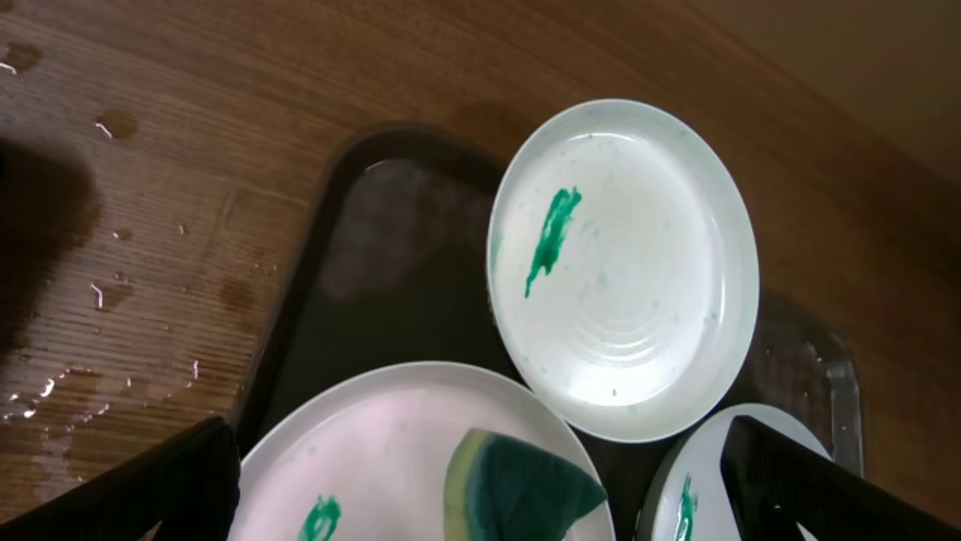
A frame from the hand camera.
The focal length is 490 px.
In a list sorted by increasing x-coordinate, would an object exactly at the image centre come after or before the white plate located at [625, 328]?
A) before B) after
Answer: A)
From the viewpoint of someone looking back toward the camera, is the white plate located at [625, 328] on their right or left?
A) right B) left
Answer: B)
